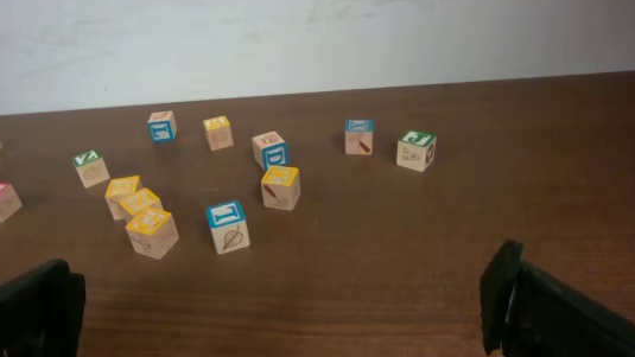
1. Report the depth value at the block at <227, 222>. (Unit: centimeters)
The z-distance from the camera to the block at <227, 222> is 32.9 cm.
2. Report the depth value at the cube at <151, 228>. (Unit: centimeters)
The z-distance from the camera to the cube at <151, 228> is 33.5 cm.
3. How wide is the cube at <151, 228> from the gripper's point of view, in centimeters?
The cube at <151, 228> measures 4.6 cm across.
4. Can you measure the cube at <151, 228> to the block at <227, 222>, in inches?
distance from the cube at <151, 228> to the block at <227, 222> is roughly 2.7 in
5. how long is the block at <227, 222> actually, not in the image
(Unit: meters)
Judging from the image, the block at <227, 222> is about 0.041 m long.
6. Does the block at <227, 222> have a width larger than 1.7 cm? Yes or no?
Yes
